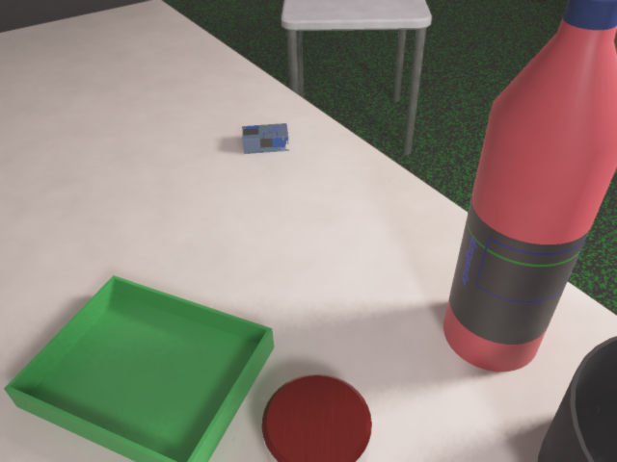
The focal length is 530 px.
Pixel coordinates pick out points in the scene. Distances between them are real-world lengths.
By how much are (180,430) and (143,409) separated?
1.60 inches

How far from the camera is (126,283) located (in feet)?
1.751

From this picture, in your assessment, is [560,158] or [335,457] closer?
[560,158]

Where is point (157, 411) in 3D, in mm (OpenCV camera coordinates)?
(-128, 153, 453)

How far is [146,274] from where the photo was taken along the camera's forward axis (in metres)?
0.581

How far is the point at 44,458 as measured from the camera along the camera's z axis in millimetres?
428

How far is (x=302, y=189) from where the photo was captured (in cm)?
69.1

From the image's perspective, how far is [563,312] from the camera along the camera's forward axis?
1.732 ft

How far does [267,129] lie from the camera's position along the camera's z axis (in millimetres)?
759

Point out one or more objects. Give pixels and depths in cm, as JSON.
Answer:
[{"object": "bottle", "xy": [536, 192], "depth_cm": 35.1}, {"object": "can", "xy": [316, 422], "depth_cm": 40.8}, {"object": "tray", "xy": [145, 373], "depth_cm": 48.2}, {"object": "box", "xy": [265, 139], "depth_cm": 74.3}]

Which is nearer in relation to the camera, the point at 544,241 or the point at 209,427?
the point at 544,241

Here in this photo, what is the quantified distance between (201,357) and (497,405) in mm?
265

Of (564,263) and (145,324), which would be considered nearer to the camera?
(564,263)

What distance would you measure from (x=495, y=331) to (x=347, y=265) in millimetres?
185

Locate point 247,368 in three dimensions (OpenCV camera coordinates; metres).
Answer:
(-0.052, 0.117, 0.454)

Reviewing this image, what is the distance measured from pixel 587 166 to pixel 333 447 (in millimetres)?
260

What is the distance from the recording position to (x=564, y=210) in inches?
14.00

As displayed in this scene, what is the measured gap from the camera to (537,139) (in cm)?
33.2
